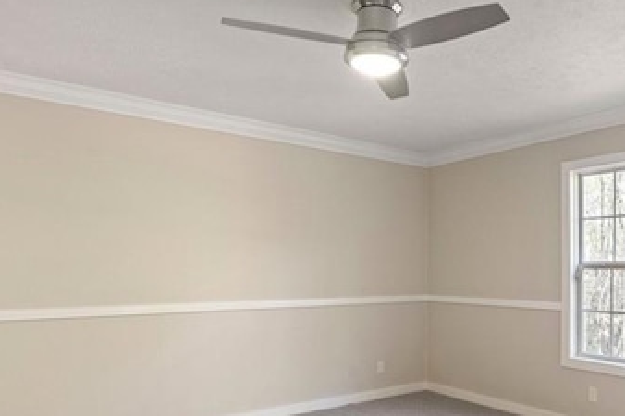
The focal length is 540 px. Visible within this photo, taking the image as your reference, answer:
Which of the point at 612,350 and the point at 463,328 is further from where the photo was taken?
the point at 463,328

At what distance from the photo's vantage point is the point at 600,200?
13.9ft

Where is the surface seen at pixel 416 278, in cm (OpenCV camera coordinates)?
(115, 77, 577)

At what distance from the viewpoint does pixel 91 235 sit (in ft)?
14.3

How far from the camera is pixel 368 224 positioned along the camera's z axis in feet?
18.2

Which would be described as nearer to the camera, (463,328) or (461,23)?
(461,23)

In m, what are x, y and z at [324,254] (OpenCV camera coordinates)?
(0.15, 0.46, 5.28)

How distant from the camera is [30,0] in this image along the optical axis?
3.00 meters

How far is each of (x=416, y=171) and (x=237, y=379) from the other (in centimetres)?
283

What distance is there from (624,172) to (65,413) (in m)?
4.55

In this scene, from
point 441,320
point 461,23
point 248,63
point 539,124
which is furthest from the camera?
point 441,320

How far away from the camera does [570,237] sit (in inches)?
169

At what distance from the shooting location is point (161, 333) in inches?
177

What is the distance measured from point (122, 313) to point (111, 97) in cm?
159

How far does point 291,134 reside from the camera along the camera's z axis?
5.15m

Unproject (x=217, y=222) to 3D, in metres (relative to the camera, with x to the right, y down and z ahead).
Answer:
(-0.74, 0.15, 4.81)

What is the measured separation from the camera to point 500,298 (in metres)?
4.91

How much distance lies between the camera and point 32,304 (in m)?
4.12

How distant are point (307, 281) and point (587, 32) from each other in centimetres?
327

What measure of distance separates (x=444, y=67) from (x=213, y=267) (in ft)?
8.31

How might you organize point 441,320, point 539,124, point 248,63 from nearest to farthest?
point 248,63 → point 539,124 → point 441,320

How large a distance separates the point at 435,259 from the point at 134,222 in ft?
9.74
